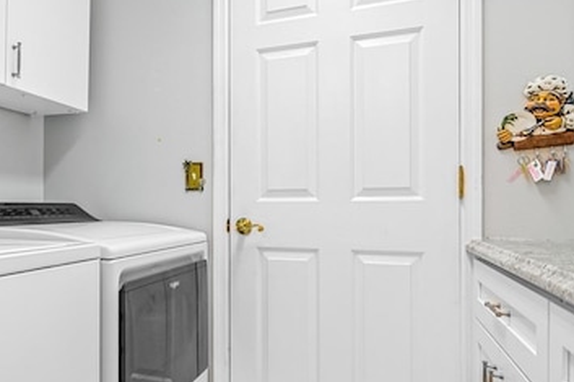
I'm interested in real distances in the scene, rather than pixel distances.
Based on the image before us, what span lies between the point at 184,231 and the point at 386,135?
2.77ft

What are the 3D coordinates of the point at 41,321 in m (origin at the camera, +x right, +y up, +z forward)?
(-0.56, -0.30, 0.98)

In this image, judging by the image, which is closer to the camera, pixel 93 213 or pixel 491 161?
pixel 491 161

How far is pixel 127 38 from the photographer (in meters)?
2.08

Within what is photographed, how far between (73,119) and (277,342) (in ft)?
4.62

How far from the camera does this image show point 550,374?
0.99 meters

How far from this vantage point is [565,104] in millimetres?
1676

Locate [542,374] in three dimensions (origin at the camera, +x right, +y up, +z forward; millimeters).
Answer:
(495, -368, 1030)

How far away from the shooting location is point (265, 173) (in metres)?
1.92

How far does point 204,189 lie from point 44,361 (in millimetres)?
1077

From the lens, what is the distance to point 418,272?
179 cm

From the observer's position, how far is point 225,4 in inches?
77.0

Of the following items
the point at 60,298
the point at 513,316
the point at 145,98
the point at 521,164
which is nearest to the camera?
the point at 60,298

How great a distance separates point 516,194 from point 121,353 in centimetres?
138

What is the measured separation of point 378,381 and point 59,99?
1672mm

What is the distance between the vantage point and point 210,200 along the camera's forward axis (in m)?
1.97

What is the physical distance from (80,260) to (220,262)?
33.4 inches

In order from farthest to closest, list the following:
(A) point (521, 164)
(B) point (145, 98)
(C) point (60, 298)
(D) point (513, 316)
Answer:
(B) point (145, 98) → (A) point (521, 164) → (D) point (513, 316) → (C) point (60, 298)

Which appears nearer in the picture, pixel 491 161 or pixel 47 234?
pixel 47 234

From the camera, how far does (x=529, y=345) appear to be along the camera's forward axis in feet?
3.70

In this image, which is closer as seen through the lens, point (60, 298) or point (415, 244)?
point (60, 298)

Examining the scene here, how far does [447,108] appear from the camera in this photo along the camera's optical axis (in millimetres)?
1767

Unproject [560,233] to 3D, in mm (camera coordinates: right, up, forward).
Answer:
(866, -140, 1700)
